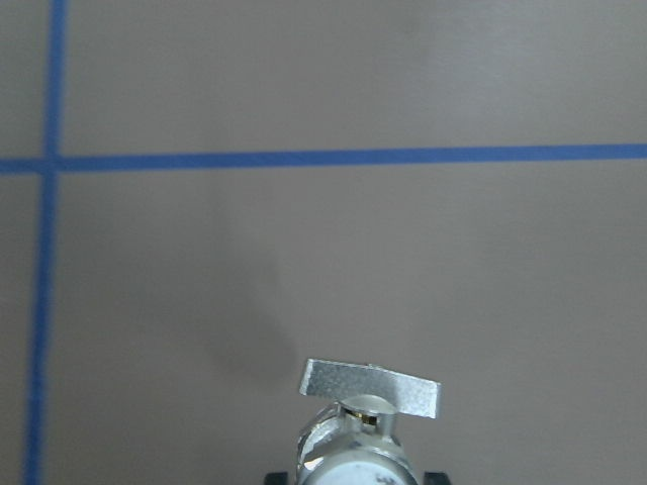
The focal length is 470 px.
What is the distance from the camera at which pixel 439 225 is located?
0.964ft

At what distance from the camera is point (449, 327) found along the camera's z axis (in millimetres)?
289

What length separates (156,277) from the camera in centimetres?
29.1

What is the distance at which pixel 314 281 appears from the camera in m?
0.289

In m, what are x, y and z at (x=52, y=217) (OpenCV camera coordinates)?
(-0.168, -0.017, 0.291)

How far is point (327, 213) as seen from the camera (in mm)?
293

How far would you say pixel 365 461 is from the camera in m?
0.171

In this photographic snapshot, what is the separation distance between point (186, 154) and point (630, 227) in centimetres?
28.7

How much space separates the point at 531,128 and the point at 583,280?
102mm

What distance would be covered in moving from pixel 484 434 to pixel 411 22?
0.865 feet

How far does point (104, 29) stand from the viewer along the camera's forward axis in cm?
29.6

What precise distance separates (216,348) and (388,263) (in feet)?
0.385

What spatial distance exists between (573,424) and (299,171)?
0.231 metres

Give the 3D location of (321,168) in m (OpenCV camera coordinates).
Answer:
(-0.001, -0.048, 0.296)

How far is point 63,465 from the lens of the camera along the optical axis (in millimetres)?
279

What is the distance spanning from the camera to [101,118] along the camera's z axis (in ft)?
0.964

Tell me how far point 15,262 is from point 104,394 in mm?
98

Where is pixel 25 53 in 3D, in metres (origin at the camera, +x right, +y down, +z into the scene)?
(-0.187, -0.120, 0.293)
